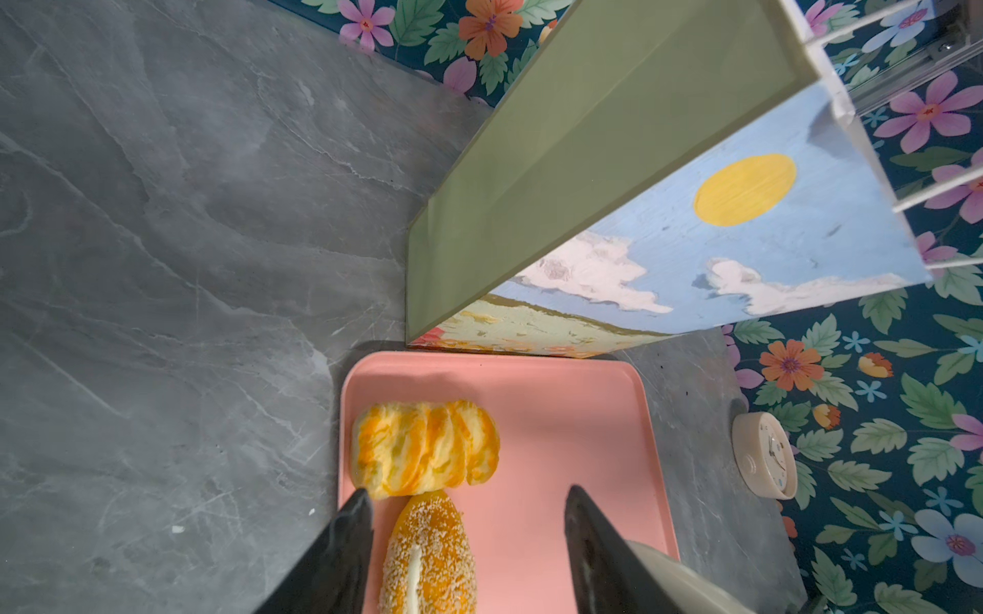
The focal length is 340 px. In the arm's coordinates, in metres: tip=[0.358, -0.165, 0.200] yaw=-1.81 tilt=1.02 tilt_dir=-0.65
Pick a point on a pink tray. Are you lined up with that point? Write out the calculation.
Pink tray: pixel (568, 408)
Where the gripper would land if lowered vertically: (321, 492)
Offset right in the picture: about 0.244 m
Offset up in the picture: about 0.073 m
Picture right, in the arm's axes = (cos(yaw), sin(yaw)) = (cos(-1.81), sin(-1.81)) = (-0.237, -0.972)
Picture up, in the arm's axes = (-sin(yaw), cos(yaw)) = (0.972, -0.237)
Move = offset right * picture right + offset up * picture up = 0.244 * (-0.237, -0.972) + 0.073 * (0.972, -0.237) = (0.013, -0.254) m
New position = tip + move = (0.358, -0.165) + (0.013, -0.254) = (0.371, -0.419) m
Distance to move = sqrt(0.013^2 + (-0.254)^2) = 0.254 m
Lined up (within 0.02 m)? 0.254 >= 0.02, so no
